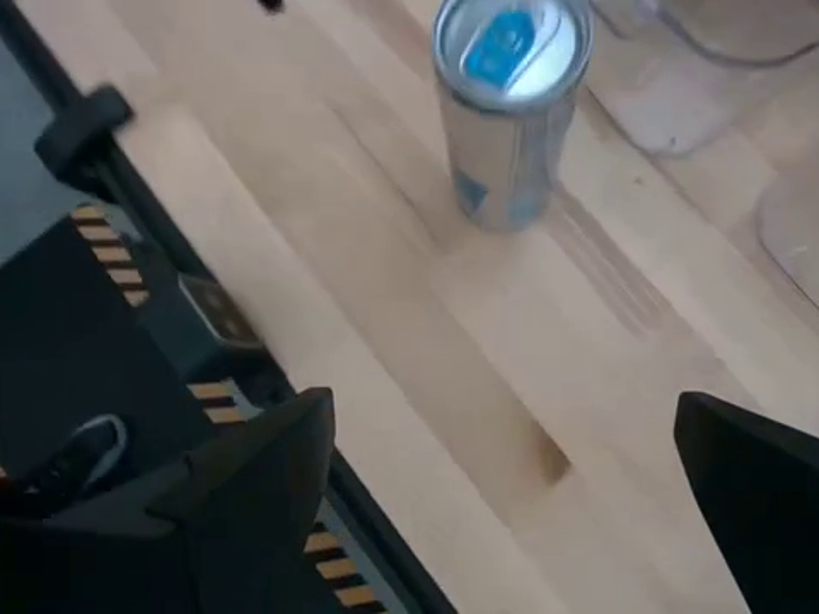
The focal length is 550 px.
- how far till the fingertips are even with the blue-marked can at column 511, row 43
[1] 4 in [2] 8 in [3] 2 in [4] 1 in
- 1
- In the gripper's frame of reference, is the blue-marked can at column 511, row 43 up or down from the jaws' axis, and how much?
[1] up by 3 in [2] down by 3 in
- 1
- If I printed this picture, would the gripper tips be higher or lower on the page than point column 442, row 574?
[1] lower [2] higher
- 2
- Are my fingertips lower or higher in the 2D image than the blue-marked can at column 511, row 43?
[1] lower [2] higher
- 1
